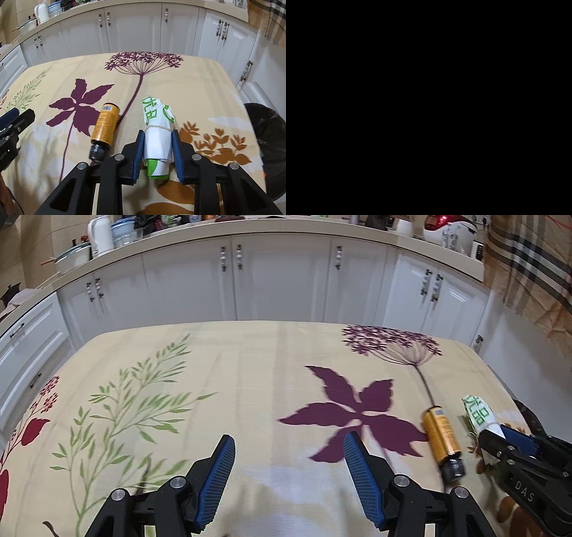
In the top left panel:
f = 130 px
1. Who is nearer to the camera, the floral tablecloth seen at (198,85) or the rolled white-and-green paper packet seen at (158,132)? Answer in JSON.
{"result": "rolled white-and-green paper packet"}
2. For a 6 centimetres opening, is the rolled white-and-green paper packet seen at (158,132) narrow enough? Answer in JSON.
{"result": true}
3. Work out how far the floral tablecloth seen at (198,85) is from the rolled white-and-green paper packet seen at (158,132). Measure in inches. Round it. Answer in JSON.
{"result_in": 5}
